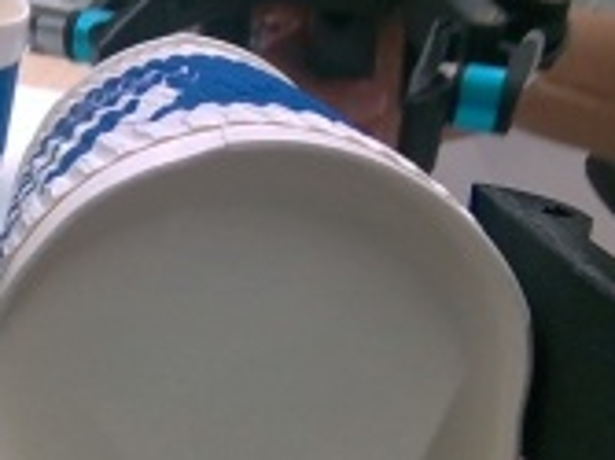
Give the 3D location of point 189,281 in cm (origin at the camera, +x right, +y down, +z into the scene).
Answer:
(-1.2, 0.5, 7.9)

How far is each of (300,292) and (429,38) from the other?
5.60 inches

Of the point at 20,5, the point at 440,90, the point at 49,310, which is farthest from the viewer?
the point at 20,5

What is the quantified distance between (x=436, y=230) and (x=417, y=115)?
0.387ft

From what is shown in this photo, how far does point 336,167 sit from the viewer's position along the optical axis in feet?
0.25

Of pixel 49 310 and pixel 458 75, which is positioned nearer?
pixel 49 310

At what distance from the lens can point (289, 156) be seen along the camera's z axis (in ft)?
0.24

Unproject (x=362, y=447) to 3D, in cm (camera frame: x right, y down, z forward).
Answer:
(0.6, 2.3, 8.8)

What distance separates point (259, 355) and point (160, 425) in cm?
1.3

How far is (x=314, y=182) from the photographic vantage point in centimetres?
7.6

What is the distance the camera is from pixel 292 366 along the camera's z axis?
8.4 cm

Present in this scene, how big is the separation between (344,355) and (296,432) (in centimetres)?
1.0

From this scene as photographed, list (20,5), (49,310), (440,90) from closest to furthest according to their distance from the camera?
(49,310)
(440,90)
(20,5)

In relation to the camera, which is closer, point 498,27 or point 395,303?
point 395,303

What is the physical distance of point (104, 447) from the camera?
0.08 metres

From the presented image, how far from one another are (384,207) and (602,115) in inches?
12.50

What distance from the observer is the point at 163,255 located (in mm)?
77

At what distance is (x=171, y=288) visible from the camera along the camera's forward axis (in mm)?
79

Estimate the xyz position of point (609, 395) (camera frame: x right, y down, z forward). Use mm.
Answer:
(27, 15, 79)

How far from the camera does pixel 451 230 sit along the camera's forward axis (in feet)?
0.26

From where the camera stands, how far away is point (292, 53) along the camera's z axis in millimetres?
265
